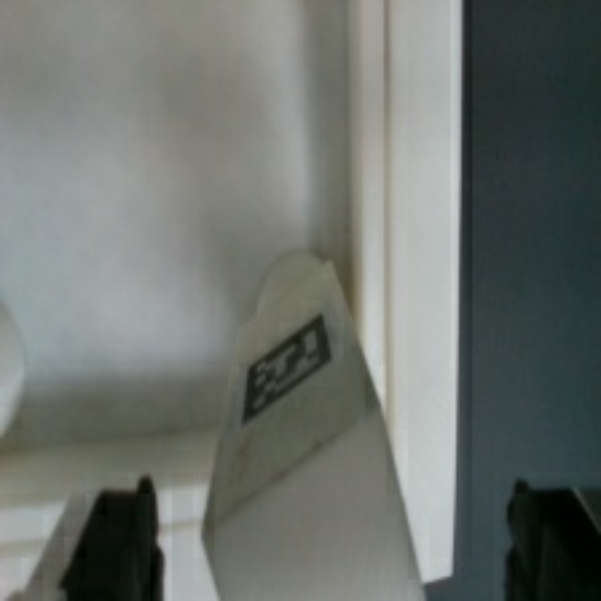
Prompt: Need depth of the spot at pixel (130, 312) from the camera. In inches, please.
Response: 5.9 inches

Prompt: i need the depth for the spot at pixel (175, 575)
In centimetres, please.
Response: 13.6 centimetres

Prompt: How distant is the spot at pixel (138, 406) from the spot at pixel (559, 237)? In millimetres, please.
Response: 161 millimetres

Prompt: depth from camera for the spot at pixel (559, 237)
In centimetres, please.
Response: 16.1 centimetres

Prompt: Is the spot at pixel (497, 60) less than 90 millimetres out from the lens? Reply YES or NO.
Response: NO

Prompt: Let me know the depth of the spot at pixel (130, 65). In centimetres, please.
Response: 13.9 centimetres

